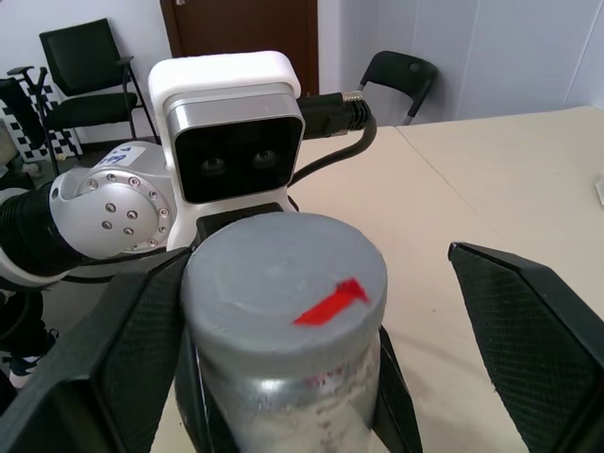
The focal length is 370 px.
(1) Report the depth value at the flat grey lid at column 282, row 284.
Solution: 3.0 in
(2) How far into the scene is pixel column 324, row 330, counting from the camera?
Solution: 2.7 in
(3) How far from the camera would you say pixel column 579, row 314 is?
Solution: 2.5 in
